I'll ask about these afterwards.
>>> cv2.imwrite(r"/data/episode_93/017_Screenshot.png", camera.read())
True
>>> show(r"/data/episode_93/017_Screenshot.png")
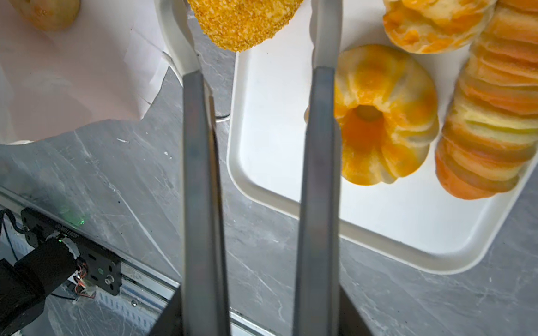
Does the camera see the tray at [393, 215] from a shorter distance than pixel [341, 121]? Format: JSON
{"estimate": false}
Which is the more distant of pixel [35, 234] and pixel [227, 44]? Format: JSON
{"estimate": "pixel [35, 234]"}
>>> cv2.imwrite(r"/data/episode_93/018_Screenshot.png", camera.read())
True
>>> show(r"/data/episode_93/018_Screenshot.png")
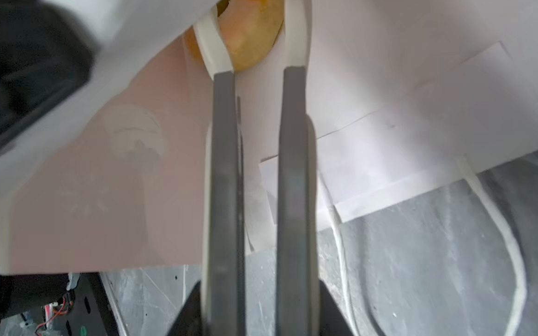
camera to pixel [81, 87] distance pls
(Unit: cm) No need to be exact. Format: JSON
{"estimate_cm": 5}
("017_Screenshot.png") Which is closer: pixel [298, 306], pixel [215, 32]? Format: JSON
{"estimate": "pixel [298, 306]"}
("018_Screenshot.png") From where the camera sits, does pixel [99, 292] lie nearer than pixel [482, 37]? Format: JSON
{"estimate": false}
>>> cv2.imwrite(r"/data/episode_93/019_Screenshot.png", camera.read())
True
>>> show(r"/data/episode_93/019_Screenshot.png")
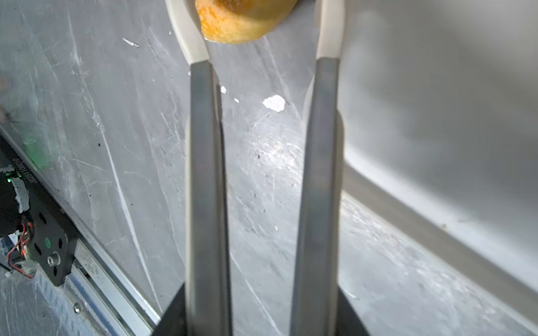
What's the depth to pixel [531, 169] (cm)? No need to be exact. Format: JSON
{"estimate_cm": 12}
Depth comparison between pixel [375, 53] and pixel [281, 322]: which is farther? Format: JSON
{"estimate": "pixel [281, 322]"}
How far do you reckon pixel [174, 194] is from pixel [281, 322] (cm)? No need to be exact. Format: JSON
{"estimate_cm": 11}
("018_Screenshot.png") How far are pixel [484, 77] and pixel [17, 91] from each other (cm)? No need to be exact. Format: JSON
{"estimate_cm": 20}
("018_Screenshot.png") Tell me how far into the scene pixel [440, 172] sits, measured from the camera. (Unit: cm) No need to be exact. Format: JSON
{"estimate_cm": 18}
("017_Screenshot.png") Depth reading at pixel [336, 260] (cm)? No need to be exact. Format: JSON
{"estimate_cm": 8}
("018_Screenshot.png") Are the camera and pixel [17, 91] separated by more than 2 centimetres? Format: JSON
{"estimate": true}
